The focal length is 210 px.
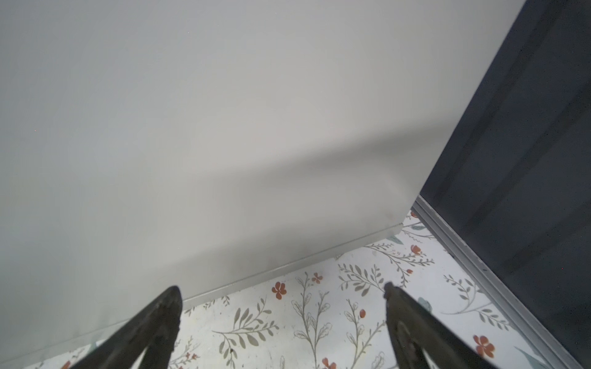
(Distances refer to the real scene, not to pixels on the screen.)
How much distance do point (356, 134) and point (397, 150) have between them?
0.047 m

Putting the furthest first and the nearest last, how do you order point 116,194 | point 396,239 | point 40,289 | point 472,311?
point 396,239 > point 472,311 > point 40,289 > point 116,194

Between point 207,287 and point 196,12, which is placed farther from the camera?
point 207,287

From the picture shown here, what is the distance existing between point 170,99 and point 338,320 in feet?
0.766

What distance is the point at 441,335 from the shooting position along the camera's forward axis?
63 mm

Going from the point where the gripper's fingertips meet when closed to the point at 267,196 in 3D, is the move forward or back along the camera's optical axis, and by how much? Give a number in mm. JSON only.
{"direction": "forward", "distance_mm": 62}

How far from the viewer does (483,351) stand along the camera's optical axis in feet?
0.622

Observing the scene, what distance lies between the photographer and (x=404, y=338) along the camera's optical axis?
81 mm

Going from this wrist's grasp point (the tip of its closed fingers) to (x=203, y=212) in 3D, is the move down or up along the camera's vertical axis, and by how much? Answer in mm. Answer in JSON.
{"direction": "up", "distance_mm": 29}

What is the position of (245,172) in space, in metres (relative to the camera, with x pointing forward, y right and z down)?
(0.134, -0.026, -0.005)

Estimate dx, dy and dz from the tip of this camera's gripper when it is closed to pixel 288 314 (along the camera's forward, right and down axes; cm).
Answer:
(12.6, 0.6, 8.3)

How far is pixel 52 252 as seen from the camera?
133mm

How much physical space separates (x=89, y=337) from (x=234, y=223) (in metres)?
0.209

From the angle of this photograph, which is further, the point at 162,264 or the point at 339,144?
the point at 162,264

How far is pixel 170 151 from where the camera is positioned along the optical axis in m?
0.111

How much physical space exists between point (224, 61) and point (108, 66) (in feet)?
0.146

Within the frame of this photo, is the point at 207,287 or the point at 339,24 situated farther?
the point at 207,287

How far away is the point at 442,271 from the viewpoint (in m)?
0.239

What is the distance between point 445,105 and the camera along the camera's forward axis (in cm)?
14.7

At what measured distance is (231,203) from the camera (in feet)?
0.491

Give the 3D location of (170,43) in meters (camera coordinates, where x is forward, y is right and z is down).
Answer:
(0.082, -0.045, -0.050)

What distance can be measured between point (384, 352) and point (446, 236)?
0.172 meters

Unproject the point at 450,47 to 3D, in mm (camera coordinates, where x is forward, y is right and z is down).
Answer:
(117, 94, -70)

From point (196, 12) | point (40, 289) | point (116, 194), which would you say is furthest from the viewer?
point (40, 289)

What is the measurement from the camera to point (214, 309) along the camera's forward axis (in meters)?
0.228

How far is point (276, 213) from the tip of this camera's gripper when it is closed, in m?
0.083

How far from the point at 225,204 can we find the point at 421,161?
171mm
